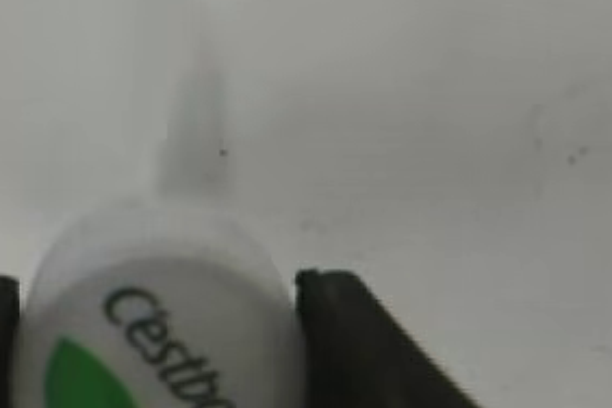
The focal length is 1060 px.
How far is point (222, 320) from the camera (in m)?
0.103
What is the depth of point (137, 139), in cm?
12.7
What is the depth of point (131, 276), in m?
0.102
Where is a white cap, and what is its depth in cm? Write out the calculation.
Pixel: (159, 363)
Opposite edges: (14, 361), (304, 361)
Span in pixels = 304 − 14 = 290 px
True span ≈ 2.9 cm
Depth = focal length × true span / span in pixels = 1060 × 2.9 / 290 = 10.6 cm
